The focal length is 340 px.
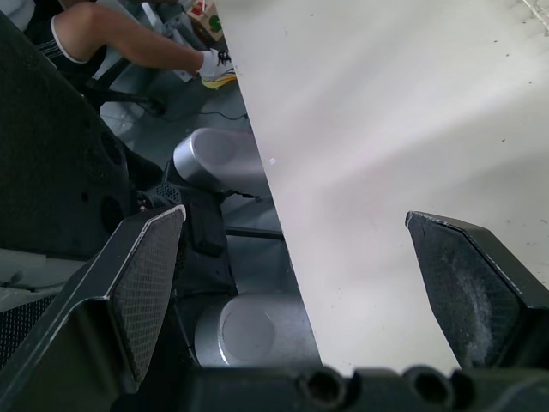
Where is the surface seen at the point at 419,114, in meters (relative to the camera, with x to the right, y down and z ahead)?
(0.078, -0.051, 0.184)

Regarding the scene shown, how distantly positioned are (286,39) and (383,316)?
207mm

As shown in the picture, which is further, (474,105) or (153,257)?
(474,105)

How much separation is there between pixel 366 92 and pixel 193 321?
26.0 centimetres

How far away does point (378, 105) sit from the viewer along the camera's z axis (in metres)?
0.199

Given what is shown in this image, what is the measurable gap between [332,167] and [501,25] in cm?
11.5

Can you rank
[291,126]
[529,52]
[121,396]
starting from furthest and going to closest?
[291,126]
[529,52]
[121,396]

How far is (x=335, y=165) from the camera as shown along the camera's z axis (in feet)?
0.664

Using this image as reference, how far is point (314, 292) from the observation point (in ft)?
0.611

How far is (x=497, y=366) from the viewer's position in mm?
65

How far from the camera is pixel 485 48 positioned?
177 mm

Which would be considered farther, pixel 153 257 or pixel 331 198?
pixel 331 198

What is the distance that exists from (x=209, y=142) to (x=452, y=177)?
31.4cm

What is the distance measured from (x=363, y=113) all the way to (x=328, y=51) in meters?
0.059

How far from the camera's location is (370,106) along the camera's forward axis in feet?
0.662

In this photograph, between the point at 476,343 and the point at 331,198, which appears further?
the point at 331,198

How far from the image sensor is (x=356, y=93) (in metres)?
0.209

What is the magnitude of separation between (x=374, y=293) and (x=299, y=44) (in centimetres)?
18.3

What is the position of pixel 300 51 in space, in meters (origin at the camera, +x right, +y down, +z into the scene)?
(0.017, -0.113, 0.244)

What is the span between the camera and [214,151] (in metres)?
0.420

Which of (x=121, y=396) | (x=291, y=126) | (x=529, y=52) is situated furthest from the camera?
(x=291, y=126)

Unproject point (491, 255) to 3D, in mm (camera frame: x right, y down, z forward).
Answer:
(44, 10, 69)

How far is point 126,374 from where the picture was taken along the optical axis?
0.066m
